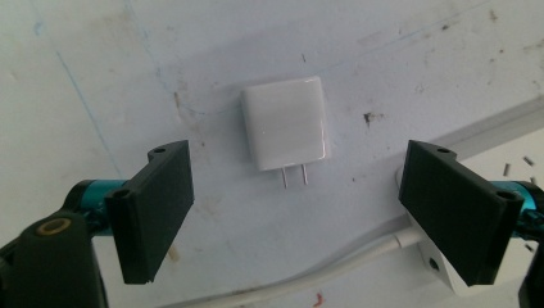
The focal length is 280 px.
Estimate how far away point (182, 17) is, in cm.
17.2
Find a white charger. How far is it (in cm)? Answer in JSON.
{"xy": [282, 105], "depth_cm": 16.0}
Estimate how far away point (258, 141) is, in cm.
16.2
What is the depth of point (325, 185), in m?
0.19
